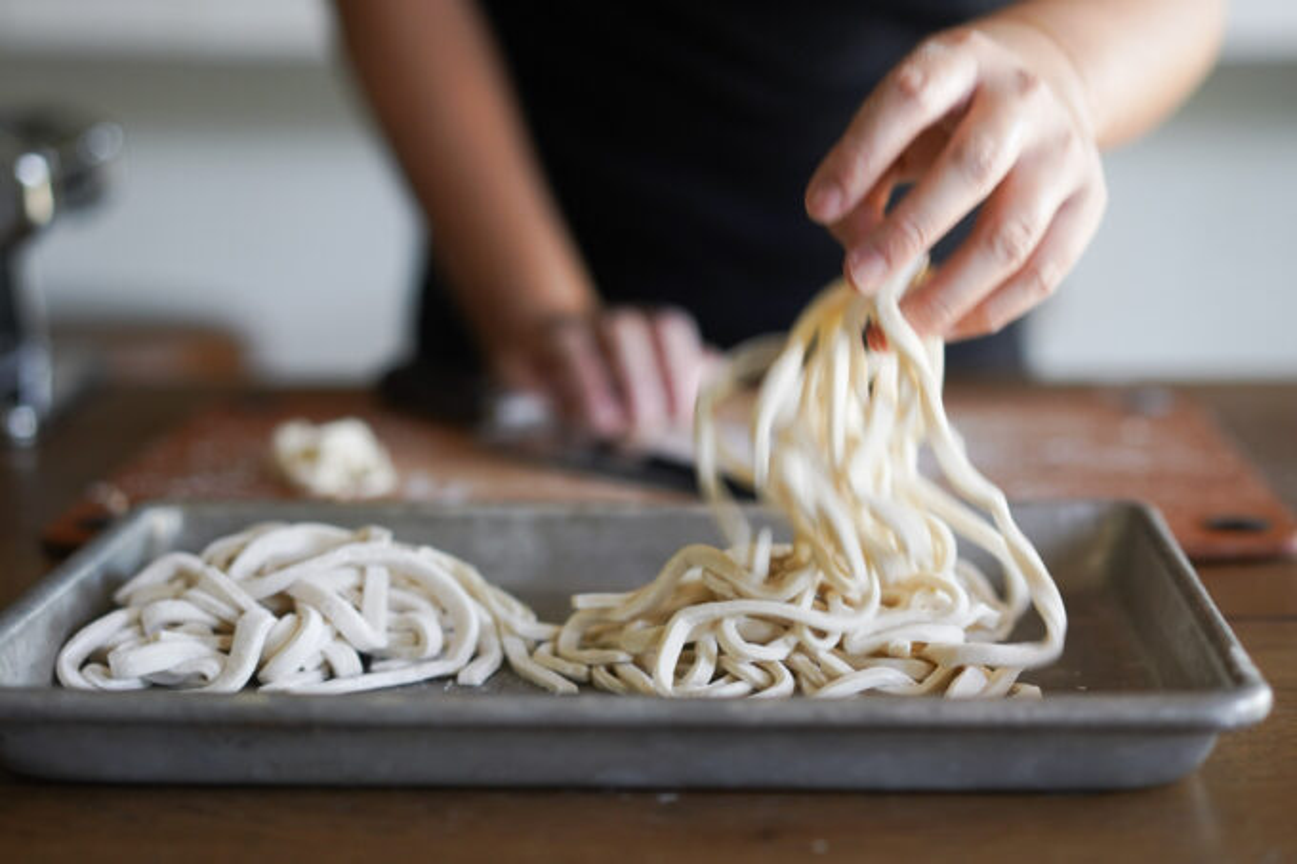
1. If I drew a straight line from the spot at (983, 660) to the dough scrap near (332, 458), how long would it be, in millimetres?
304mm
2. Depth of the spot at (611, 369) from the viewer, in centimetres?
84.7cm
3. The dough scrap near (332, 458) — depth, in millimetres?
774mm
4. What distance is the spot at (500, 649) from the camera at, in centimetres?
58.2cm
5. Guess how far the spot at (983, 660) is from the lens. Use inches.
21.6in
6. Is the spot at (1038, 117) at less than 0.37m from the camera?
No
